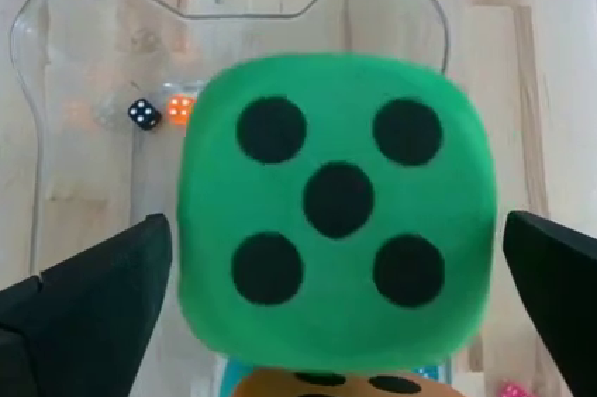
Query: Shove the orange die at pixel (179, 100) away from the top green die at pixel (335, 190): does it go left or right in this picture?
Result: Left
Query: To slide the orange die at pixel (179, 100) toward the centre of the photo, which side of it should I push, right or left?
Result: Left
